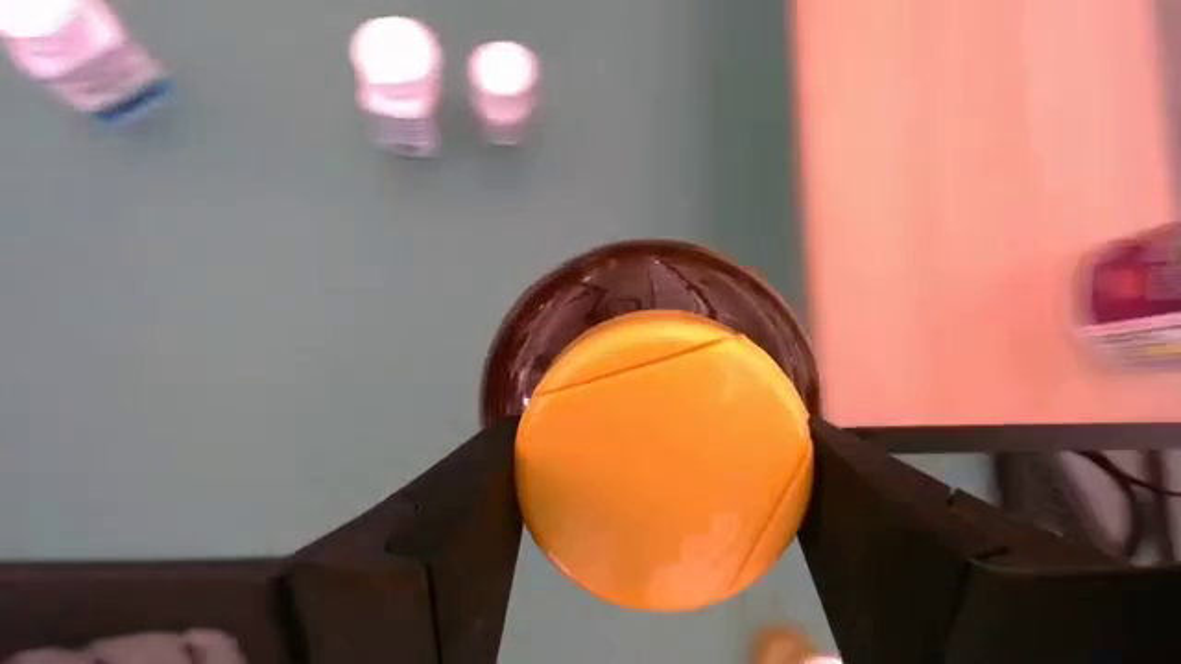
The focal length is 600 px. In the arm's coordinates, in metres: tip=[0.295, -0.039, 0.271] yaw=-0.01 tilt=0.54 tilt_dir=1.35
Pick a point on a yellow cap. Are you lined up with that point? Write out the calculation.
Yellow cap: at (667, 441)
Where the gripper would land: (650, 436)
Gap right in the picture ≈ -0.002 m
Gap up in the picture ≈ -0.001 m
Picture right, in the arm's axes = (cos(yaw), sin(yaw)) = (cos(-0.01), sin(-0.01)) = (1.000, -0.010)
Picture up, in the arm's axes = (-sin(yaw), cos(yaw)) = (0.010, 1.000)
Move = gap right × picture right + gap up × picture up = -0.002 × (1.000, -0.010) + (-0.001) × (0.010, 1.000) = (-0.002, -0.001) m
New position = tip + move = (0.295, -0.039) + (-0.002, -0.001) = (0.293, -0.040) m
Distance to move = √((-0.002)² + (-0.001)²) = 0.002 m
Lined up (within 0.02 m)? 0.002 < 0.02, so yes
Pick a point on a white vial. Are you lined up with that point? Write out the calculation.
White vial: at (395, 52)
Where the gripper would land: (650, 436)
Gap right in the picture ≈ -0.095 m
Gap up in the picture ≈ 0.207 m
Picture right, in the arm's axes = (cos(yaw), sin(yaw)) = (cos(-0.01), sin(-0.01)) = (1.000, -0.010)
Picture up, in the arm's axes = (-sin(yaw), cos(yaw)) = (0.010, 1.000)
Move = gap right × picture right + gap up × picture up = -0.095 × (1.000, -0.010) + 0.207 × (0.010, 1.000) = (-0.093, 0.208) m
New position = tip + move = (0.295, -0.039) + (-0.093, 0.208) = (0.202, 0.169) m
Distance to move = √((-0.093)² + 0.208²) = 0.228 m
Lined up (within 0.02 m)? 0.228 ≥ 0.02, so no
